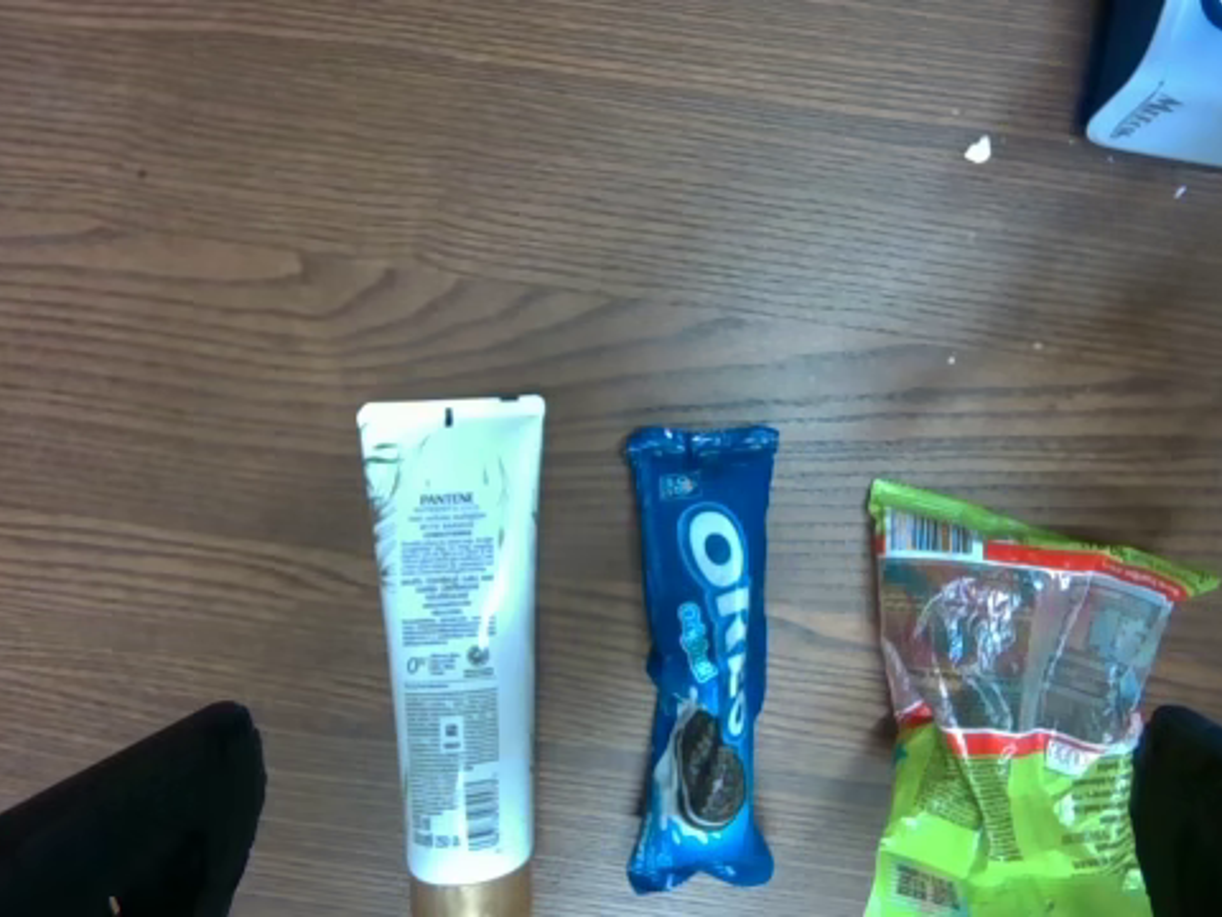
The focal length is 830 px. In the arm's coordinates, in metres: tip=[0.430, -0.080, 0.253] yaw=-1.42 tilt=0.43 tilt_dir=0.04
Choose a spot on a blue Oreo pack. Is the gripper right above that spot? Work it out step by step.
Blue Oreo pack: pixel (701, 472)
Where the gripper would land: (653, 529)
Gap right in the picture ≈ 0.019 m
Gap up in the picture ≈ 0.022 m
Picture right, in the arm's axes = (cos(yaw), sin(yaw)) = (cos(-1.42), sin(-1.42)) = (0.150, -0.989)
Picture up, in the arm's axes = (-sin(yaw), cos(yaw)) = (0.989, 0.150)
Move = gap right × picture right + gap up × picture up = 0.019 × (0.150, -0.989) + 0.022 × (0.989, 0.150) = (0.025, -0.015) m
Goal = tip + move = (0.430, -0.080) + (0.025, -0.015) = (0.455, -0.095) m
Length of the move = √(0.025² + (-0.015)²) = 0.029 m
Lined up (within 0.02 m)? 0.029 ≥ 0.02, so no
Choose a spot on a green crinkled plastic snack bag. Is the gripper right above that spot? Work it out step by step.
Green crinkled plastic snack bag: pixel (1024, 612)
Where the gripper would land: (653, 529)
Gap right in the picture ≈ 0.146 m
Gap up in the picture ≈ -0.031 m
Picture right, in the arm's axes = (cos(yaw), sin(yaw)) = (cos(-1.42), sin(-1.42)) = (0.150, -0.989)
Picture up, in the arm's axes = (-sin(yaw), cos(yaw)) = (0.989, 0.150)
Move = gap right × picture right + gap up × picture up = 0.146 × (0.150, -0.989) + (-0.031) × (0.989, 0.150) = (-0.009, -0.149) m
Goal = tip + move = (0.430, -0.080) + (-0.009, -0.149) = (0.421, -0.229) m
Length of the move = √((-0.009)² + (-0.149)²) = 0.149 m
Lined up (within 0.02 m)? 0.149 ≥ 0.02, so no
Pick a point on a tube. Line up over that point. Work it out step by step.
Tube: pixel (454, 449)
Where the gripper would land: (653, 529)
Gap right in the picture ≈ -0.081 m
Gap up in the picture ≈ 0.031 m
Picture right, in the arm's axes = (cos(yaw), sin(yaw)) = (cos(-1.42), sin(-1.42)) = (0.150, -0.989)
Picture up, in the arm's axes = (-sin(yaw), cos(yaw)) = (0.989, 0.150)
Move = gap right × picture right + gap up × picture up = -0.081 × (0.150, -0.989) + 0.031 × (0.989, 0.150) = (0.019, 0.085) m
Goal = tip + move = (0.430, -0.080) + (0.019, 0.085) = (0.449, 0.005) m
Length of the move = √(0.019² + 0.085²) = 0.087 m
Lined up before the move (within 0.02 m)? 0.087 ≥ 0.02, so no
